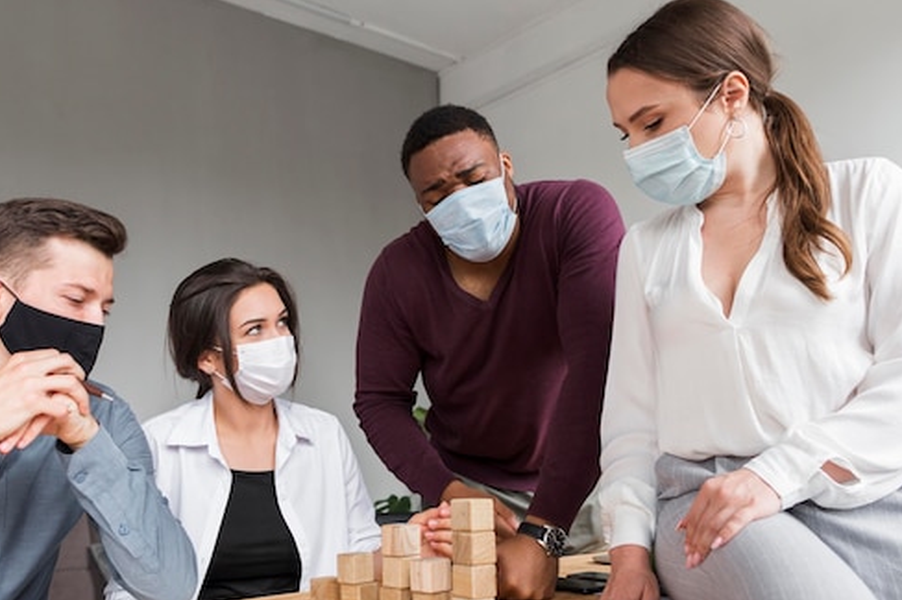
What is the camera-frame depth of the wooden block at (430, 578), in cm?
108.2
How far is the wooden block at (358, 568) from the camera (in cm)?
118.8
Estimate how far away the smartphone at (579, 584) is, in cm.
132.1
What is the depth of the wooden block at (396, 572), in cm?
113.3
